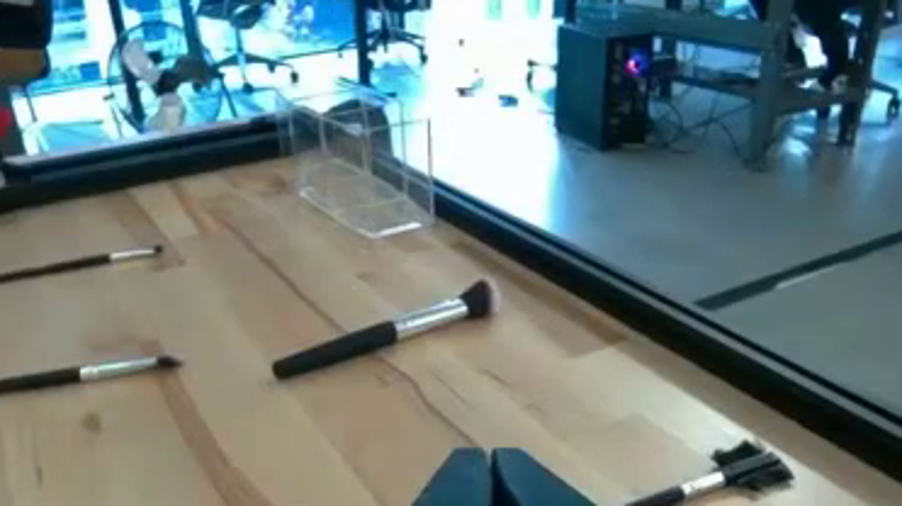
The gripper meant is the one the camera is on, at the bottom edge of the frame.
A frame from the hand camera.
how much distance between gripper fingers and the makeup brush at (475, 302)
Give it in centimeters. -> approx. 34.3 centimeters
